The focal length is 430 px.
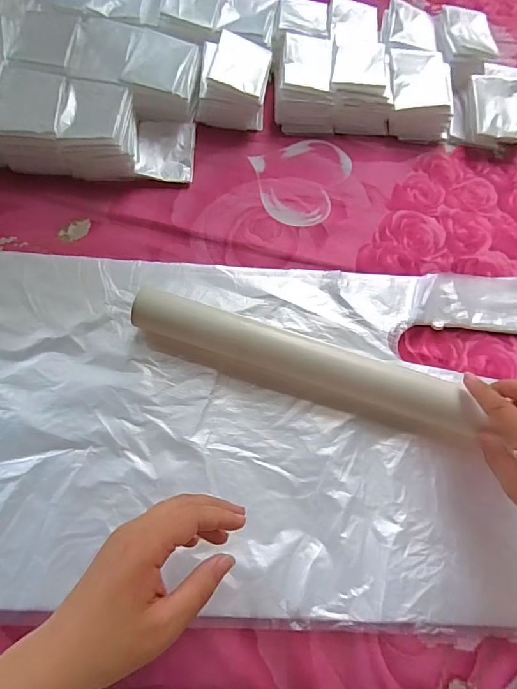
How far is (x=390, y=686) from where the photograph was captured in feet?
1.029

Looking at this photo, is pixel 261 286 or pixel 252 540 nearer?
pixel 252 540

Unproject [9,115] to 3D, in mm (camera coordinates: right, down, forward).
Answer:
(-250, -231, 433)

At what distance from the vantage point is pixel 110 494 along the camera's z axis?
350 mm

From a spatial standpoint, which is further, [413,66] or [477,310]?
[413,66]

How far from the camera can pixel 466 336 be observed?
429 millimetres

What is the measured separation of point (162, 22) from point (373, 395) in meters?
0.487

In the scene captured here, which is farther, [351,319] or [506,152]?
[506,152]

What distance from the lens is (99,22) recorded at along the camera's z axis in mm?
494

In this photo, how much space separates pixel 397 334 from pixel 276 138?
282 mm

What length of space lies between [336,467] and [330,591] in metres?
0.092

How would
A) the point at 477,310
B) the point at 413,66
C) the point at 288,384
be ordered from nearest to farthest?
the point at 288,384 → the point at 477,310 → the point at 413,66

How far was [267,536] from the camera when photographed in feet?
1.137

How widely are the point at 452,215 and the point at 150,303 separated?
1.141ft

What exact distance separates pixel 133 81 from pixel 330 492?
460mm

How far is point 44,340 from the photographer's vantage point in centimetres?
39.7

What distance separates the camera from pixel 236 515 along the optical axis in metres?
0.290

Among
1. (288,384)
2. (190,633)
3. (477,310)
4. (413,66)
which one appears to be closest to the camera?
(190,633)

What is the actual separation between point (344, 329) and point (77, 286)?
261 millimetres

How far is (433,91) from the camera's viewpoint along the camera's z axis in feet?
1.638

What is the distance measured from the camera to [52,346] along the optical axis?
1.295ft

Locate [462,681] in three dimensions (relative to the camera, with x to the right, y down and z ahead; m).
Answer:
(0.152, 0.251, 0.320)

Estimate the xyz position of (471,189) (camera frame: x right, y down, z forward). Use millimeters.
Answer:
(247, -179, 499)
